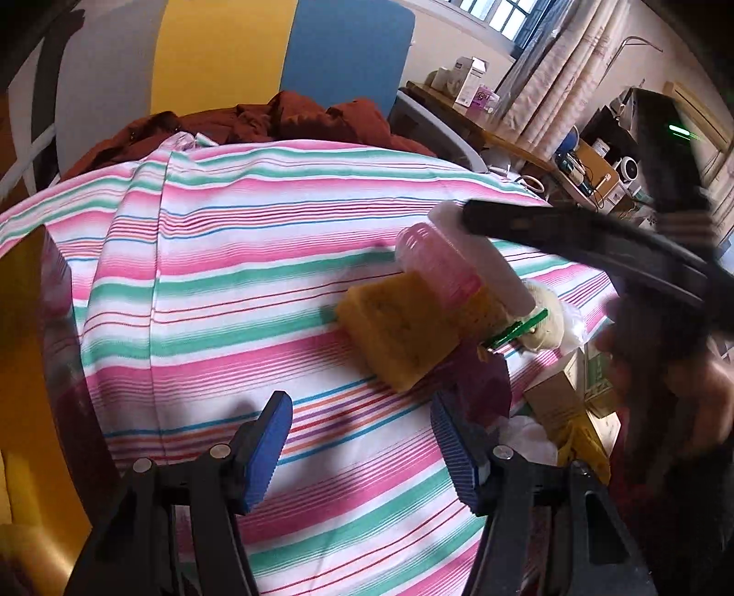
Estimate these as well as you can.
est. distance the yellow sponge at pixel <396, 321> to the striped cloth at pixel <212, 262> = 5.6 in
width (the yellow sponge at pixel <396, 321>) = 2.5 in
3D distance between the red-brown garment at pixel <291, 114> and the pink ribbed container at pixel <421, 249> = 19.0 in
